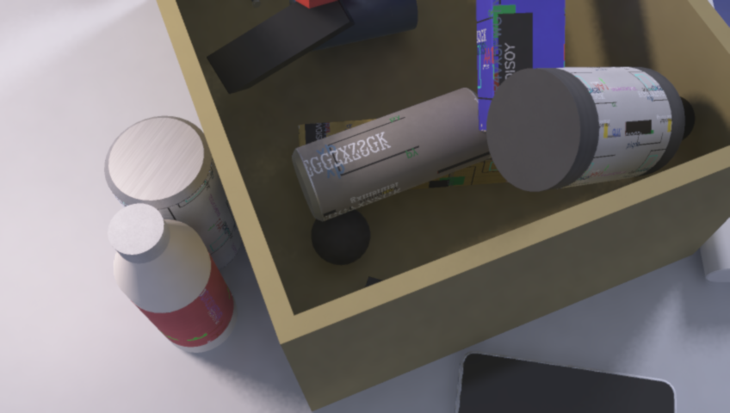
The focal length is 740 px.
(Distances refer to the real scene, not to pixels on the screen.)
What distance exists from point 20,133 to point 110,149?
0.196 m

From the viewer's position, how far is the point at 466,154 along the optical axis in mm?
499

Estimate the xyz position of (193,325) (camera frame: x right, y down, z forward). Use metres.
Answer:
(-0.109, 0.076, 0.469)

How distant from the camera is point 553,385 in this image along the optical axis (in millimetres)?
496

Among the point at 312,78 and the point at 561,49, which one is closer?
the point at 561,49

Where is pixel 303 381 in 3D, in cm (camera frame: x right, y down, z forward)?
(-3.5, 10.1, 42.3)

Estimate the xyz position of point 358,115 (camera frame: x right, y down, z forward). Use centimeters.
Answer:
(-0.5, -7.4, 60.0)

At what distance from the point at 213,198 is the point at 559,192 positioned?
0.864 ft

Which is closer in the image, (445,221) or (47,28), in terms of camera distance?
(445,221)

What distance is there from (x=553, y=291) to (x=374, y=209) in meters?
0.154

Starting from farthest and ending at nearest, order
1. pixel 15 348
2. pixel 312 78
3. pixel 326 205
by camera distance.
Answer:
pixel 312 78
pixel 15 348
pixel 326 205

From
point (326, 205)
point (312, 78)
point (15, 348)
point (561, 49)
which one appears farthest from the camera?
point (312, 78)

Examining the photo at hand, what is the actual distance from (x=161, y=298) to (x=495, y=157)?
0.679 feet

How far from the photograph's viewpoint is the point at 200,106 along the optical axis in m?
0.407

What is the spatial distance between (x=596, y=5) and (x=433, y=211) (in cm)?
18.9

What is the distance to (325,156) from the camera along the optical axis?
1.583ft

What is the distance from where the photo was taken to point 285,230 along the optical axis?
557 millimetres

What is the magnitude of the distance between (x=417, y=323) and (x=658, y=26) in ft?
0.804

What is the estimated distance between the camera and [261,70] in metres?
0.515

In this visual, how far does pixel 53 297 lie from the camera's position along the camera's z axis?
540 millimetres

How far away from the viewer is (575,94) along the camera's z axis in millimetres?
371

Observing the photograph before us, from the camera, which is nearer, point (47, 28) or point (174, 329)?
point (174, 329)

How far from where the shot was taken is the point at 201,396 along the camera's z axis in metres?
0.506
